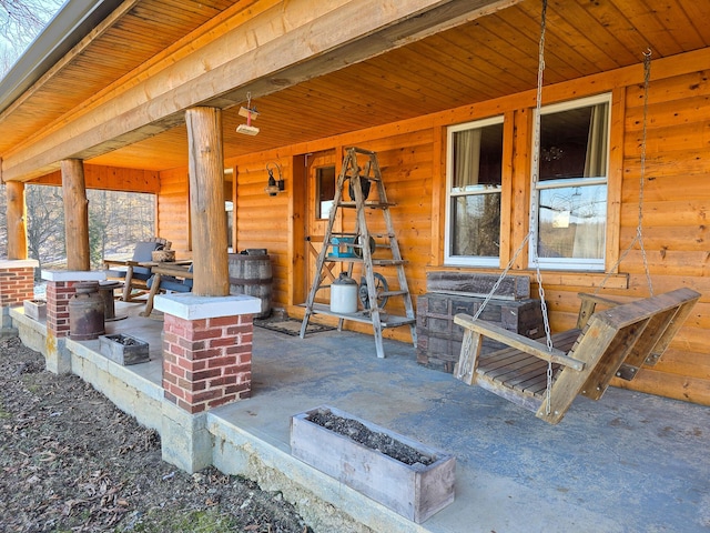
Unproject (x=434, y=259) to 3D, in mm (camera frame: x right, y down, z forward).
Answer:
(770, -70, 4367)

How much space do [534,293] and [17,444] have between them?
401 cm

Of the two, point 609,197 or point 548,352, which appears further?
point 609,197

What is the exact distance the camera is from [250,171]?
6.61m

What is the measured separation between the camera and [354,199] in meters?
4.89

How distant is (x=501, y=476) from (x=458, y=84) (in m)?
2.86

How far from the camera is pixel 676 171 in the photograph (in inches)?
119

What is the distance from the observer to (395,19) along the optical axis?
1748 mm

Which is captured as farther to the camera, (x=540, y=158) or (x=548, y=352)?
(x=540, y=158)

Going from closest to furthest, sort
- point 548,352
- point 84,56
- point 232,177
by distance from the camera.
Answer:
point 548,352, point 84,56, point 232,177

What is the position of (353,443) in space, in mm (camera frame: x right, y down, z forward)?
(-7, 714, 1816)

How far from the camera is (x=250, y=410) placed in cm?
268

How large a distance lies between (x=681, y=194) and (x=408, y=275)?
7.85ft

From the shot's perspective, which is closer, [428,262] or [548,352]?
[548,352]

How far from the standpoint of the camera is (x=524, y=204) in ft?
12.3

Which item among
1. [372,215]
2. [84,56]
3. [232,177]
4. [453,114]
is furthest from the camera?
[232,177]

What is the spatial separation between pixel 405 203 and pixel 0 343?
570 cm

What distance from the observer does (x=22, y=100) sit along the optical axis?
14.0 feet

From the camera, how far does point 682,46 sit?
2859 mm

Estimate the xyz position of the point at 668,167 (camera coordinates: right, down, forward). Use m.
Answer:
(2.13, -0.68, 3.06)

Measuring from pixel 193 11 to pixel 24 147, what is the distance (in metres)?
4.98

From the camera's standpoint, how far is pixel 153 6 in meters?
2.53

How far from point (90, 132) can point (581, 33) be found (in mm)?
4063
